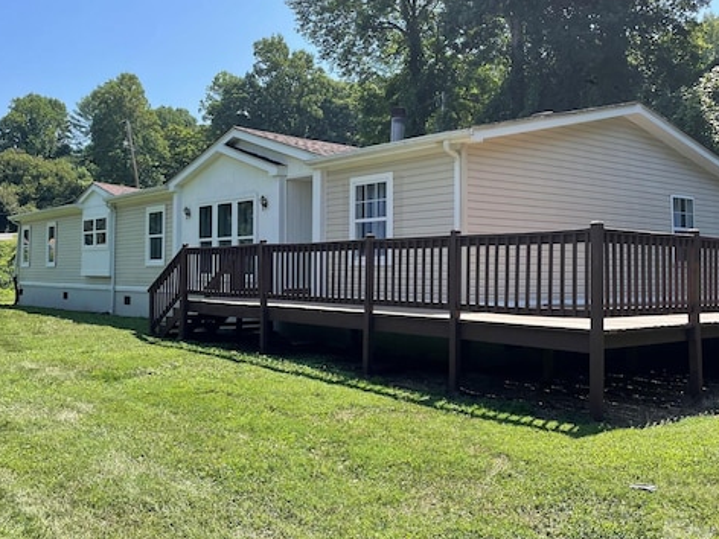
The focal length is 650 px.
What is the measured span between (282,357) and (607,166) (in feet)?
21.1

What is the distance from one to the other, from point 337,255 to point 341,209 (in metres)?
2.70

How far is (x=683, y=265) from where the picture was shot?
690cm

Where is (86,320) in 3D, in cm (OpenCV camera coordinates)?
(-644, 120, 1520)

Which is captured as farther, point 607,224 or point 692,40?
point 692,40

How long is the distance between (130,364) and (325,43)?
28.2 meters

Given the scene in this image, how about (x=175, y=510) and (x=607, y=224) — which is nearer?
(x=175, y=510)

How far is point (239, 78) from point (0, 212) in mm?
27897

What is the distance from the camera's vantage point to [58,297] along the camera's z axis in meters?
20.7

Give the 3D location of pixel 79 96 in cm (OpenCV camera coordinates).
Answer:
(-3238, -2001, 7370)

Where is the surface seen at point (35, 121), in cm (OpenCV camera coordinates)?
(-3932, -1802, 7720)

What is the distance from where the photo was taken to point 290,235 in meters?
12.2

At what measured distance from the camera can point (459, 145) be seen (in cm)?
929

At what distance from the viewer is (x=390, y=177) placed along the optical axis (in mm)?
10446

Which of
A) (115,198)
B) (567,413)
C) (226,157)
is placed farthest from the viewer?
(115,198)

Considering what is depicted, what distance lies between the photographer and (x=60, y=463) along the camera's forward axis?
169 inches

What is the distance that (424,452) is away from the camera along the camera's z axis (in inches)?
181

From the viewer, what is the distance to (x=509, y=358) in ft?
30.3

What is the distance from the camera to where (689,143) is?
11.9 metres

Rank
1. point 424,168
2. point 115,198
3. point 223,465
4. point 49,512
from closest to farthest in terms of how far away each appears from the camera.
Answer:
point 49,512 < point 223,465 < point 424,168 < point 115,198

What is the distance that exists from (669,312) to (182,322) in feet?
25.6

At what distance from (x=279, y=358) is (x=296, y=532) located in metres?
5.96

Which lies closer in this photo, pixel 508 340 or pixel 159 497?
pixel 159 497
